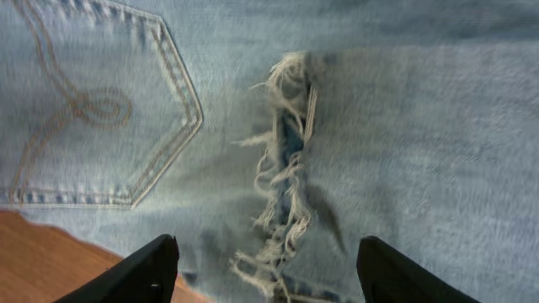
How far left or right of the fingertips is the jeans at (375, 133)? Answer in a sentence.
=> Measured left/right from the fingertips, the jeans sit 55 millimeters to the right.
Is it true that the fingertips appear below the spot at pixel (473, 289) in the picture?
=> No.
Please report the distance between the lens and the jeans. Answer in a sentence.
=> As far as I can tell, the jeans are 140 millimeters from the camera.
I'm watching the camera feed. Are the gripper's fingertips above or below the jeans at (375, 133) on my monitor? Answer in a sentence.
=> The gripper's fingertips appear below the jeans at (375, 133) in the camera image.
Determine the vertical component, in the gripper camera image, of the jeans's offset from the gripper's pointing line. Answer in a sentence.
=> From the hand camera's perspective, the jeans are offset from the gripper centerline by 21 millimeters up.
